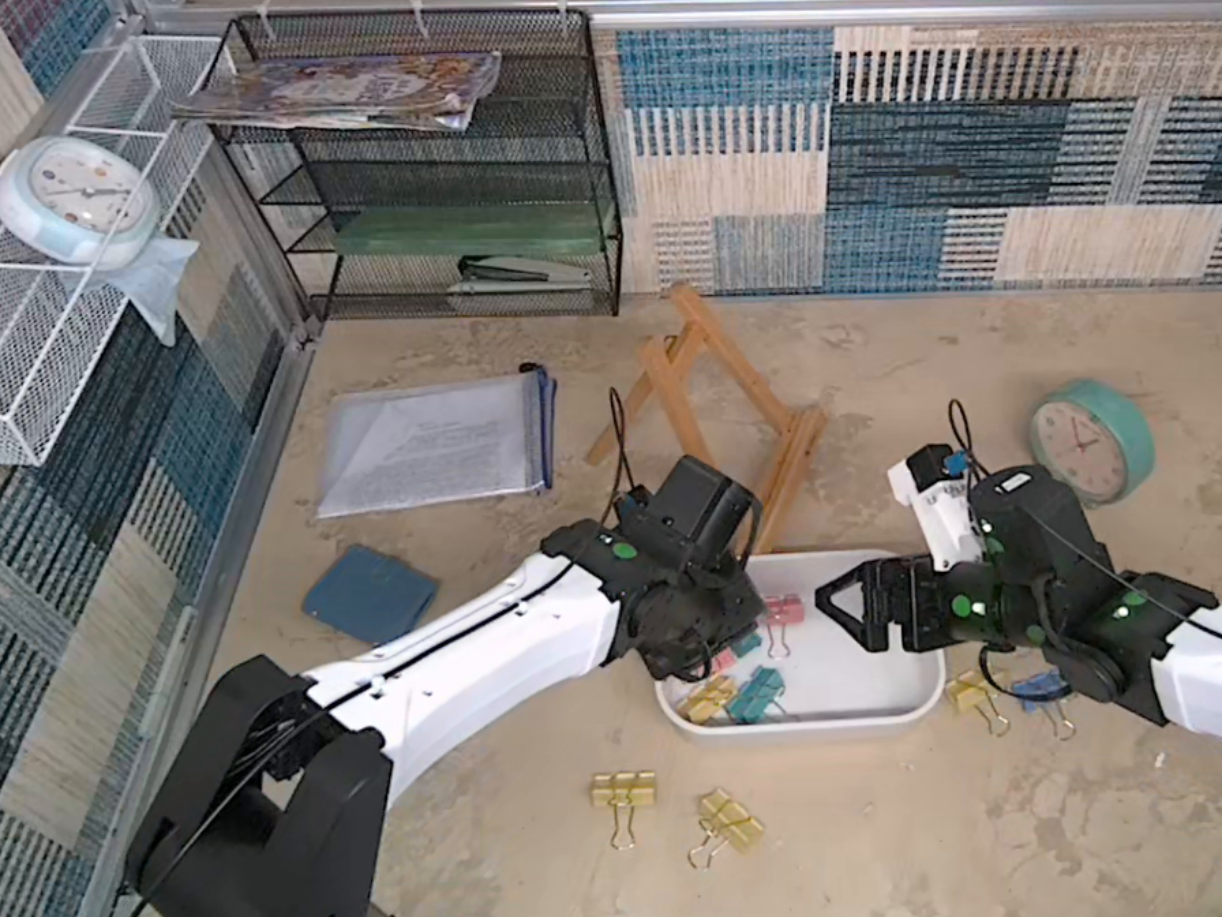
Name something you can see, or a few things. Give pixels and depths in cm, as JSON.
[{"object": "black wire mesh shelf", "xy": [514, 209], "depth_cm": 115.0}, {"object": "clear zip document pouch", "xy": [491, 435], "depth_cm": 108.9}, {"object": "magazine on shelf top", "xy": [328, 90], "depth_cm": 89.1}, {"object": "green folder on shelf", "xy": [528, 231], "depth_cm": 102.4}]
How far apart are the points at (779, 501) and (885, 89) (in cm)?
43.5
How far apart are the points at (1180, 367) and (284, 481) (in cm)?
97.9
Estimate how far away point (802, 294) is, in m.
1.261
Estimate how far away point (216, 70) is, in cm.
89.7
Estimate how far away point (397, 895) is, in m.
0.821
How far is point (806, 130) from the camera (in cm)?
109.4
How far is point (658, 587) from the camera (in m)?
0.634
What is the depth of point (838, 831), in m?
0.852
